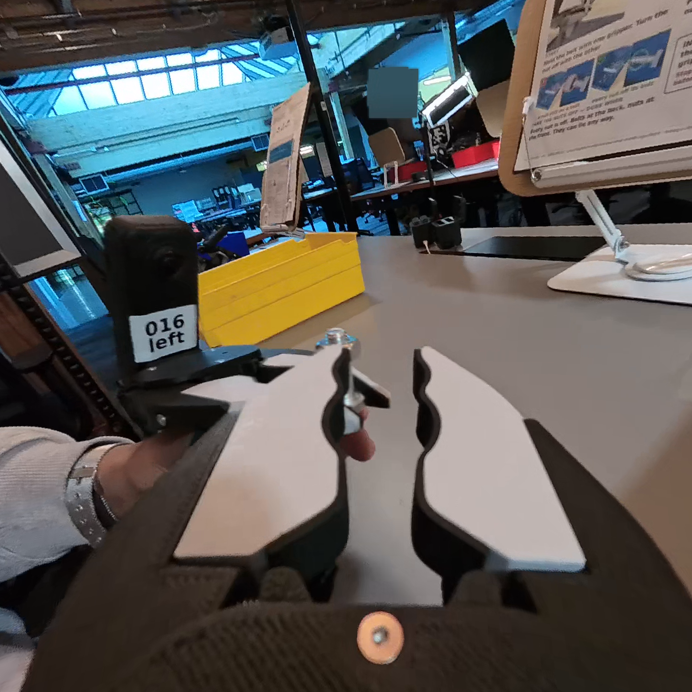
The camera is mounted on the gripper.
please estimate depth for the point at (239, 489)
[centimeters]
7.6 cm.
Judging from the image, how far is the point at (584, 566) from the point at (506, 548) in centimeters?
1.3 cm.
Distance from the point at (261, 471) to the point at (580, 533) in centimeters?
6.2 cm.
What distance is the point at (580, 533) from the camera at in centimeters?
6.3 cm.
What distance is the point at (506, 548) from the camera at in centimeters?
6.1 cm.
